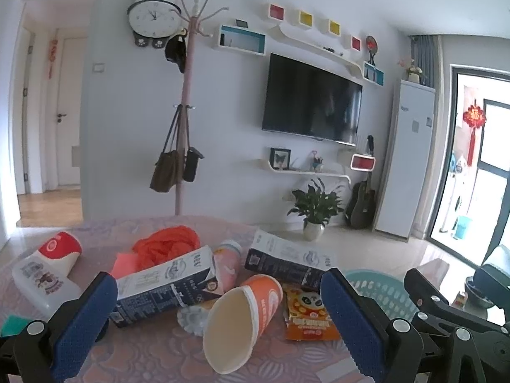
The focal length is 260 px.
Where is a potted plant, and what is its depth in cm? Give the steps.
Position in the image: (317, 206)
Opposite edges: (300, 189), (326, 224)
Apparent size = sqrt((326 - 300)**2 + (224 - 189)**2) = 44 px
Actual size ~ 37.8 cm
Distance = focal length * actual size / apparent size = 260 * 37.8 / 44 = 223.4 cm
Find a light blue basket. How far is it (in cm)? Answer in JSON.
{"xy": [386, 290], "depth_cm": 52.2}
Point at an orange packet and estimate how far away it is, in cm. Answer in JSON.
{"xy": [308, 320], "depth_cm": 28.2}
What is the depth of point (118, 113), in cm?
157.7
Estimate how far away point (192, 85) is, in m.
1.67
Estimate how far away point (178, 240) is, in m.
0.35
